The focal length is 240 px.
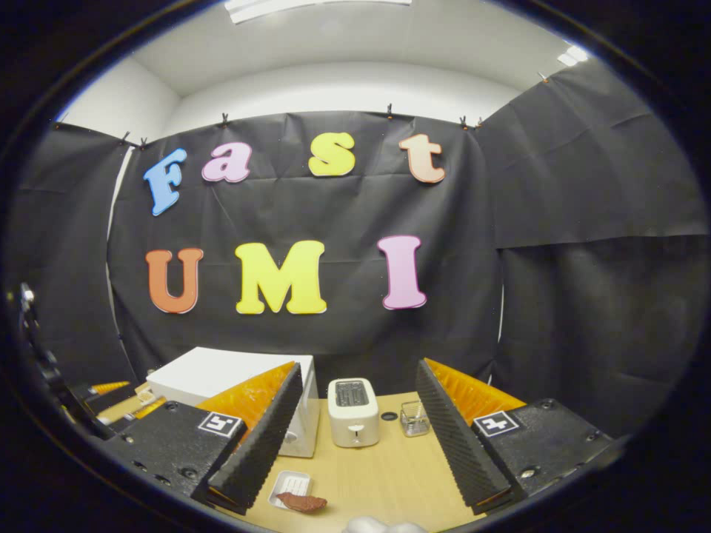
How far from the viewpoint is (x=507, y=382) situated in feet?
2.545

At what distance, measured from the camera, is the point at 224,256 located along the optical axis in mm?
862

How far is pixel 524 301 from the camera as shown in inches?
29.84

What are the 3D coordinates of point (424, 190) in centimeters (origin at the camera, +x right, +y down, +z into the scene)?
(29.0, -36.5, 93.0)

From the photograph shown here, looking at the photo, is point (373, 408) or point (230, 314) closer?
point (373, 408)

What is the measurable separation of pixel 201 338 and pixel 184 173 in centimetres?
85.6

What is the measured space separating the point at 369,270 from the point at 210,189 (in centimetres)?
81.1

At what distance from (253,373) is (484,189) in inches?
47.05

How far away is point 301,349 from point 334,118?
1176 millimetres

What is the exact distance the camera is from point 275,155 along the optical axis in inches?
35.24

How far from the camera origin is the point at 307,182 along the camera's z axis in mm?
901

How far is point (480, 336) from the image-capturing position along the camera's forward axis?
88.5cm

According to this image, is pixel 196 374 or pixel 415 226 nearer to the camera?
pixel 196 374

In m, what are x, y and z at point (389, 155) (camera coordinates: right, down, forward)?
(0.153, -0.557, 0.932)

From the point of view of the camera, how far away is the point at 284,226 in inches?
34.94

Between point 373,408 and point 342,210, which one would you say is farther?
point 342,210

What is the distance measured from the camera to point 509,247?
831 mm
